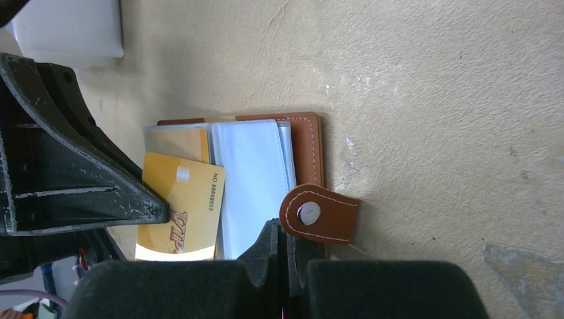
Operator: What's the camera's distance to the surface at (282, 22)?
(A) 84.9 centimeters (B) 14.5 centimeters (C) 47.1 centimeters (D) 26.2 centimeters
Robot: B
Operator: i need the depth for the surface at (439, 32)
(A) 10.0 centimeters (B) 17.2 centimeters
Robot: A
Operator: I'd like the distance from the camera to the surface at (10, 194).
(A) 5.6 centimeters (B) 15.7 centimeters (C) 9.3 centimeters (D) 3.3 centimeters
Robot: B
